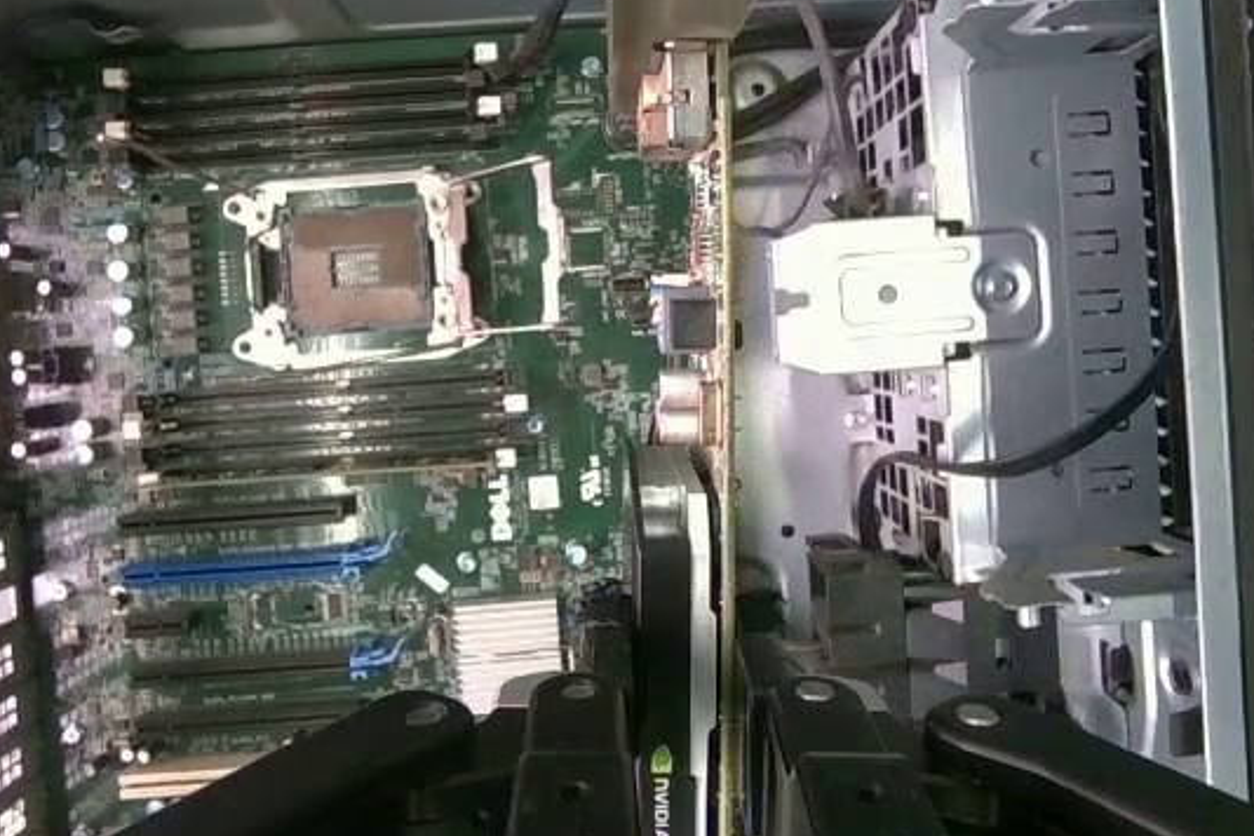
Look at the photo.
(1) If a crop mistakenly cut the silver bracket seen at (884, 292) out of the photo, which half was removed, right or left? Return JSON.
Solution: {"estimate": "right"}
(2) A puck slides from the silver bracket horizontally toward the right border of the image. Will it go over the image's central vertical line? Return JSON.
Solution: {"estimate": "no"}
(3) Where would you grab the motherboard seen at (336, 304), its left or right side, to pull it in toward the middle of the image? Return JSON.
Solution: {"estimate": "right"}
